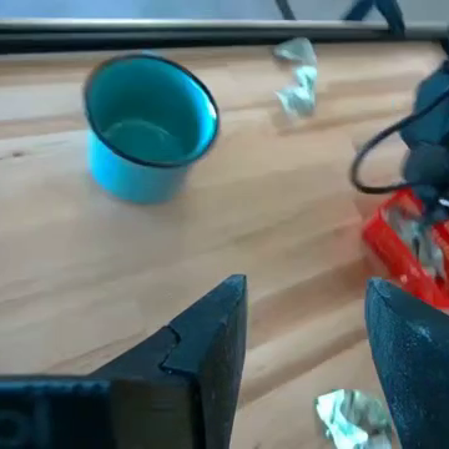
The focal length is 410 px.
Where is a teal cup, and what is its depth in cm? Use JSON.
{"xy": [149, 101], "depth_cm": 39.7}
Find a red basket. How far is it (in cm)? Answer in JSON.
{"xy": [448, 293], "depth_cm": 50.4}
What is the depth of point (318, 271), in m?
0.467
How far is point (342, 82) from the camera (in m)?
0.599
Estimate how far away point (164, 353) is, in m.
0.064
